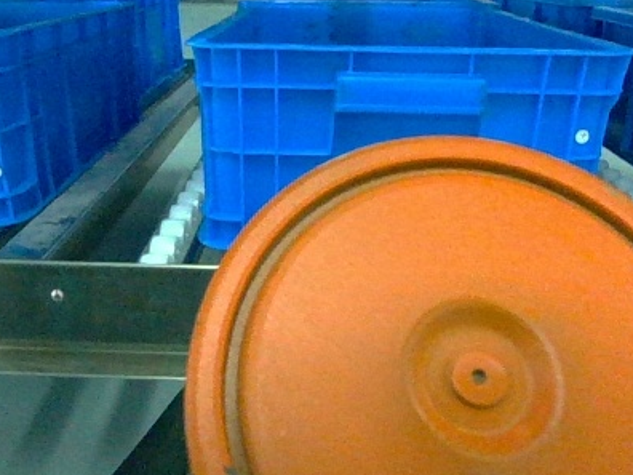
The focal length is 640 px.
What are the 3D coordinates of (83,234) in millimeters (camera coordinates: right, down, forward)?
(-192, -3, 525)

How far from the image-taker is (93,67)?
27.72 inches

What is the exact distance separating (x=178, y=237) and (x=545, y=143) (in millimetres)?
309

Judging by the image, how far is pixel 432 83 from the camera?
0.45 metres

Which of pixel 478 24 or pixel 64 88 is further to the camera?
pixel 478 24

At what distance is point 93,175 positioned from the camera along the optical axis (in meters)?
0.62

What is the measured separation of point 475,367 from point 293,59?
38.9cm

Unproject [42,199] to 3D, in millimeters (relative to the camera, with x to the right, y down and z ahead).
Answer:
(-252, -35, 580)

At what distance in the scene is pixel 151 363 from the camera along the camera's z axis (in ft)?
1.64

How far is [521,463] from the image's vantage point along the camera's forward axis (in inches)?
3.19

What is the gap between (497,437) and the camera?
0.08 metres

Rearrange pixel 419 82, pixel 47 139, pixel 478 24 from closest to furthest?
pixel 419 82
pixel 47 139
pixel 478 24

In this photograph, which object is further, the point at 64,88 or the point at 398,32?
the point at 398,32

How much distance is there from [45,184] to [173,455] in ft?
1.86

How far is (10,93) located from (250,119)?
8.37 inches

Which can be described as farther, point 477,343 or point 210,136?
point 210,136

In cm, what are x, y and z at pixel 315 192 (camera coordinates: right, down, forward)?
(0.0, -0.5, 7.2)

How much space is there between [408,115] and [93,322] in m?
0.28

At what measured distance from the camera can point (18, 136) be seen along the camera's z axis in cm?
53.6

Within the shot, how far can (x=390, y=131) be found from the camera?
1.537 ft

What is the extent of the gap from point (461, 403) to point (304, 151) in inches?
15.84

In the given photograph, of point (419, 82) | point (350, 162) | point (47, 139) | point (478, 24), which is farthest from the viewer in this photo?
point (478, 24)

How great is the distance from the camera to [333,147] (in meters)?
0.47
